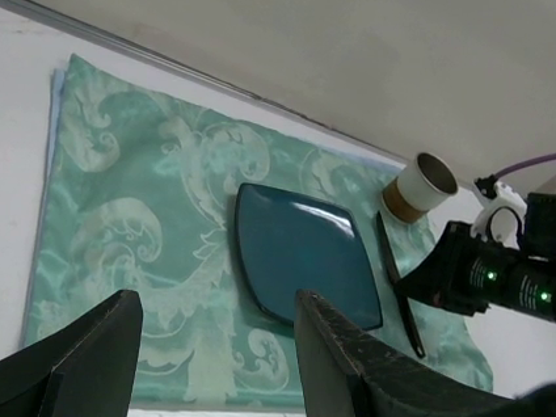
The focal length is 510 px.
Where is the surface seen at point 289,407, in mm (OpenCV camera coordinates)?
(10, 189, 479)

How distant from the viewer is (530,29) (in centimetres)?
75.6

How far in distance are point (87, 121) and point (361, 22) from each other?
15.35 inches

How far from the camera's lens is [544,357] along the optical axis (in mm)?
767

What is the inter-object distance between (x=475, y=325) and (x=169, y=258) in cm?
44.9

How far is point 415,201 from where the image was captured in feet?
2.405

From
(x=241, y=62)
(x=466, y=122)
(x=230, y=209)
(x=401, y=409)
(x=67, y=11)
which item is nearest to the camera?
(x=401, y=409)

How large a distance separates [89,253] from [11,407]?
0.417 meters

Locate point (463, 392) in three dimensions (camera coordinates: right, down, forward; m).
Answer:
(0.027, 0.026, 0.074)

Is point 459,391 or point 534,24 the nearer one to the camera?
point 459,391

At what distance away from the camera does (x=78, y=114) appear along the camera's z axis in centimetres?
54.8

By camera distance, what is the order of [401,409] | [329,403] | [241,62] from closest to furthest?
[401,409]
[329,403]
[241,62]

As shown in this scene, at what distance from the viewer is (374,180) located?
30.69 inches

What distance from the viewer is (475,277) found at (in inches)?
21.62

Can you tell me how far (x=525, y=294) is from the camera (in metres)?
0.502

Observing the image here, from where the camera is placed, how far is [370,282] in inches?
24.45

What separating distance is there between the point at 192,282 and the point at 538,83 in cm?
64.3

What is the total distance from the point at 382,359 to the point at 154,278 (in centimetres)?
41.3

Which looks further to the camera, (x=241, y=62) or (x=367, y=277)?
(x=241, y=62)

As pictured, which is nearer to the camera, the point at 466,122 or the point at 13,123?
the point at 13,123

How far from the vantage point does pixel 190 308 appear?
484 mm

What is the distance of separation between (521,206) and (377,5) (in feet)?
1.056

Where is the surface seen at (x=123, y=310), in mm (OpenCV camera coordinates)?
(-38, 25, 123)
